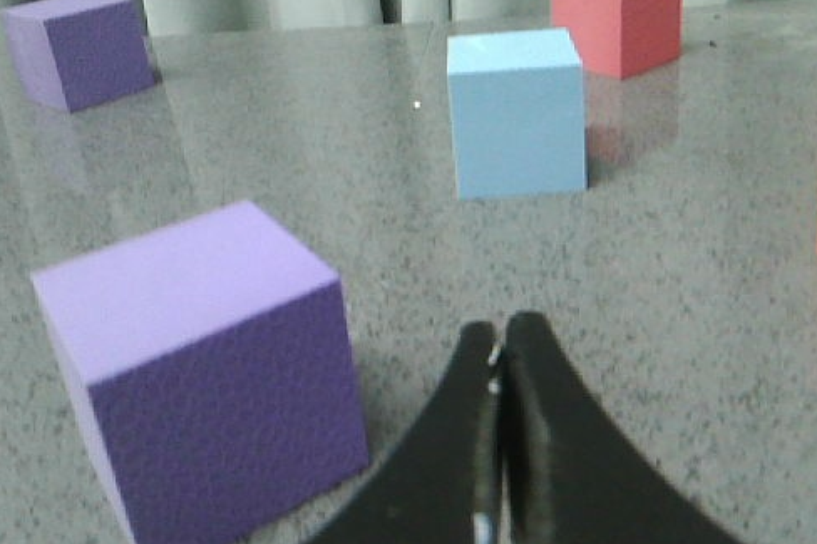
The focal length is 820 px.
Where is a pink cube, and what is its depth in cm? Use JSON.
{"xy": [620, 7], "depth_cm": 50.5}
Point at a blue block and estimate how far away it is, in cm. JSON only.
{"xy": [514, 81], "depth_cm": 36.1}
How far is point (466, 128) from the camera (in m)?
0.368
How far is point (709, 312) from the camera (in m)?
0.288
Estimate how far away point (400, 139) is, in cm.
45.4
